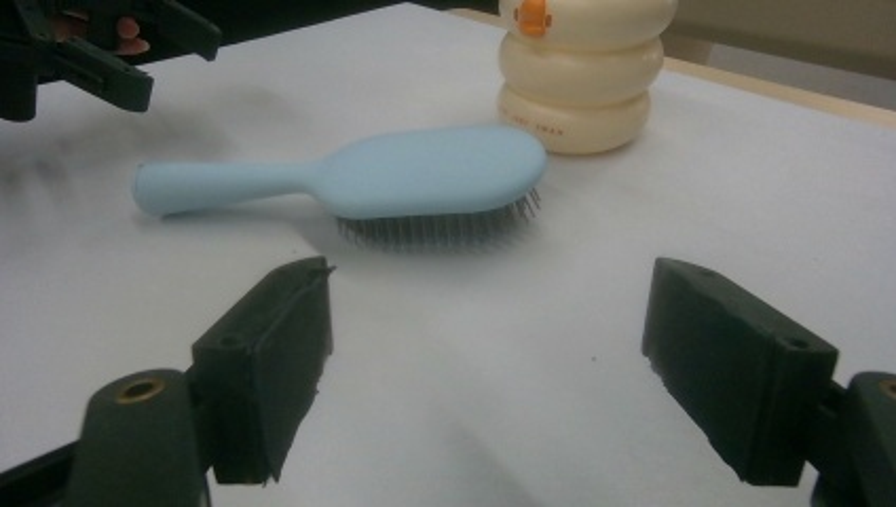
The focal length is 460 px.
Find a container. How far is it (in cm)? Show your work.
Pixel: (586, 68)
Edge pixels: (504, 78), (654, 78)
Size in the image = 654 - 504 = 150 px
Actual size ≈ 9.0 cm
Depth = focal length × actual size / size in the image = 460 × 9.0 / 150 = 27.6 cm
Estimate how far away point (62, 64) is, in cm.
26.7
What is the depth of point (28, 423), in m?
0.171
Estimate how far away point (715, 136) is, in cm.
31.6
